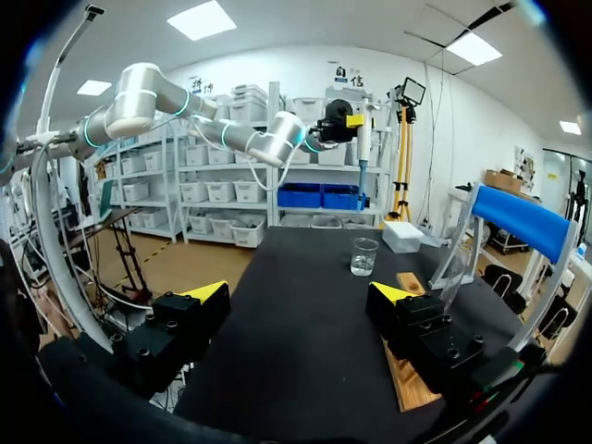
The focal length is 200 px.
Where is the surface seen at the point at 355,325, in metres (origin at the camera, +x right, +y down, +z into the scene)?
(0.103, 0.202, 0.311)

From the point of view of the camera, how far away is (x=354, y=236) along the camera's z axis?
70.3 cm

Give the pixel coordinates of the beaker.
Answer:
(365, 256)

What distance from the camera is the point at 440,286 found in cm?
37.4

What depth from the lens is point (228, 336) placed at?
0.273 meters

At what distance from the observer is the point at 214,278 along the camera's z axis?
1.568 m

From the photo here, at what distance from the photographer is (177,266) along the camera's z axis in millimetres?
1671

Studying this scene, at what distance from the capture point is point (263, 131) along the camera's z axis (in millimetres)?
1969

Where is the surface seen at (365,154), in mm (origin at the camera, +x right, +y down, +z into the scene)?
(134, -125, 368)

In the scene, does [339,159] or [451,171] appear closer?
[339,159]

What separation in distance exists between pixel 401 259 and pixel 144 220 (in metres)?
3.103

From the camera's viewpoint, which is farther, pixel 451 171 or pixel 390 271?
pixel 451 171

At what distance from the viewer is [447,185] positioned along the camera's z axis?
7.338 ft

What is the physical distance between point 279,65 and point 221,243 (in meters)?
2.387

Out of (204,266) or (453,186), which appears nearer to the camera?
(204,266)

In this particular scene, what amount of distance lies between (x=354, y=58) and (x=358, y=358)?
9.303 feet

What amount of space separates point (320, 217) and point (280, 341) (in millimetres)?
2018

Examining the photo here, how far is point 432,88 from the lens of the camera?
1.823m
